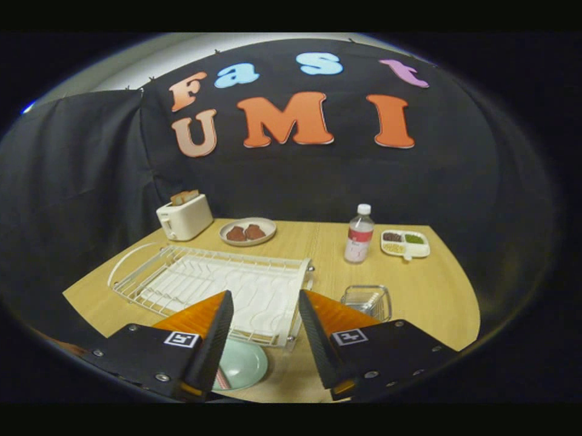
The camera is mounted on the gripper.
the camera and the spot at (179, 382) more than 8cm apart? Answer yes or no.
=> no
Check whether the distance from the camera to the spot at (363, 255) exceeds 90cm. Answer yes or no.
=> no
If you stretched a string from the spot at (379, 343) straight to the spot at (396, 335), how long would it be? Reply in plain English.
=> Approximately 1.3cm.
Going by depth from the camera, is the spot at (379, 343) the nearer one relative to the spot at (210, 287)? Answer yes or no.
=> yes
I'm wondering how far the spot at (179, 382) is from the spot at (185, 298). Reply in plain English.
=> 39.5cm or so.
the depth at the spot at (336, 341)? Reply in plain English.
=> Somewhere near 6.9cm.
